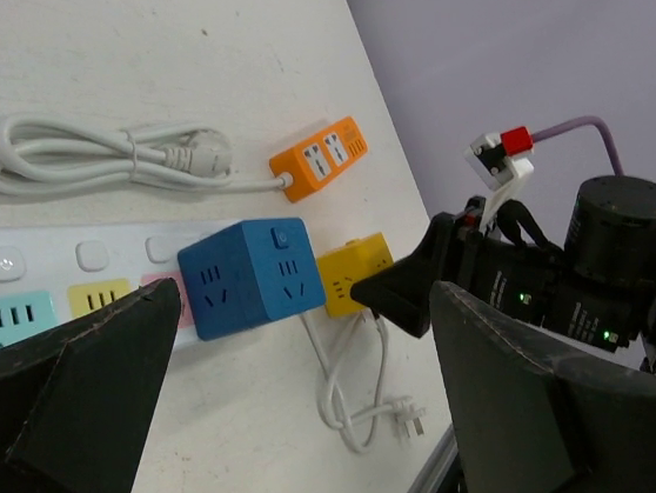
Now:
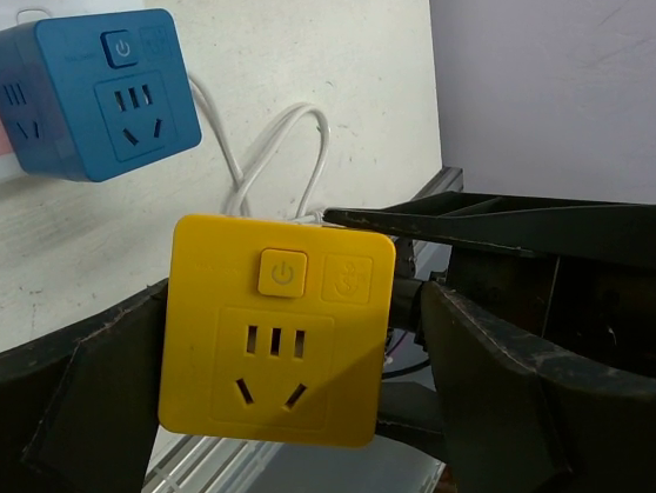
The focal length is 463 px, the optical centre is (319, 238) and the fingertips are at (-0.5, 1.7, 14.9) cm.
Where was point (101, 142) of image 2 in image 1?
[273, 294]
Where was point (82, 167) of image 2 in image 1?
[263, 310]
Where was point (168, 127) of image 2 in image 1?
[307, 290]
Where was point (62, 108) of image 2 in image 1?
[253, 270]
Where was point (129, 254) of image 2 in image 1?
[252, 431]
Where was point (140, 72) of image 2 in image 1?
[290, 252]
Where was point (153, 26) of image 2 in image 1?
[295, 227]
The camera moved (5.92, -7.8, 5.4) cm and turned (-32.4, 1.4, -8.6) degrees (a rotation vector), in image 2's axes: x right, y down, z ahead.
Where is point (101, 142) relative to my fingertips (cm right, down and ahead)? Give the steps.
Same point in image 1: (273, 294)
Lens distortion: small
With the camera's turn undone = (273, 294) rotated by (32.4, -1.4, 8.6) degrees = (269, 8)
Disparity in x = 269 − 101 = 168 px
Pixels from centre = 269 − 319 = -50 px
Depth = (focal length × move right − pixels from centre × move ahead) / disparity = (463 × 5.92 − (-50) × 5.4) / 168 = (2740.96 − (-270)) / 168 = 3010.96 / 168 = 17.9 cm
Right of the camera = (x − centre x) × depth / focal length = (101 − 319) × 17.9 / 463 = -8.4 cm
Down from the camera = (y − centre y) × depth / focal length = (142 − 238) × 17.9 / 463 = -3.7 cm
Offset = (right, down, depth) − fingertips = (-8.4, -3.7, 17.9) − (-0.5, 1.7, 14.9) = (-7.9, -5.4, 3.0) cm
Between the fingers? no
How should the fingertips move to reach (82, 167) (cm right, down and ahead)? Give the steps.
Same point in image 1: (263, 310)
Lens distortion: small
With the camera's turn undone = (263, 310) rotated by (32.4, -1.4, 8.6) degrees = (256, 25)
Disparity in x = 256 − 82 = 174 px
Pixels from centre = 256 − 319 = -63 px
Depth = (focal length × move right − pixels from centre × move ahead) / disparity = (463 × 5.92 − (-63) × 5.4) / 174 = (2740.96 − (-340.2)) / 174 = 3081.16 / 174 = 17.7 cm
Right of the camera = (x − centre x) × depth / focal length = (82 − 319) × 17.7 / 463 = -9.1 cm
Down from the camera = (y − centre y) × depth / focal length = (167 − 238) × 17.7 / 463 = -2.7 cm
Offset = (right, down, depth) − fingertips = (-9.1, -2.7, 17.7) − (-0.5, 1.7, 14.9) = (-8.6, -4.4, 2.8) cm
Between the fingers? no
